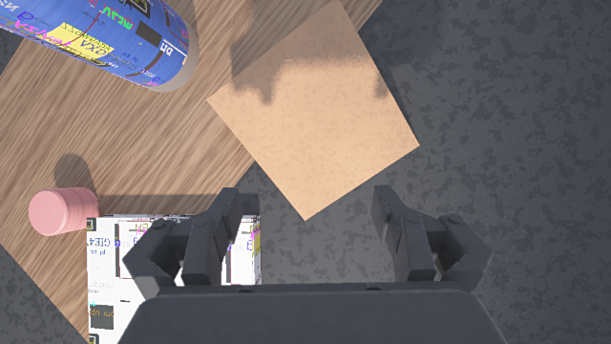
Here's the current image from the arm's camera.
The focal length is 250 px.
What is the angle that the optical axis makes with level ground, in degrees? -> around 81°
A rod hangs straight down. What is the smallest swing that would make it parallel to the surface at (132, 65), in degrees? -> around 0°
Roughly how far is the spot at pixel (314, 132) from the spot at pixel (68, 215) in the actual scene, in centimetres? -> around 21.8 cm
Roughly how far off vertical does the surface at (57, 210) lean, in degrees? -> around 90°
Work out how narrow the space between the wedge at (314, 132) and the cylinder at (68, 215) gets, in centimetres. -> around 15.7 cm
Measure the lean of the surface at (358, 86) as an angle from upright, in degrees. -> around 67°
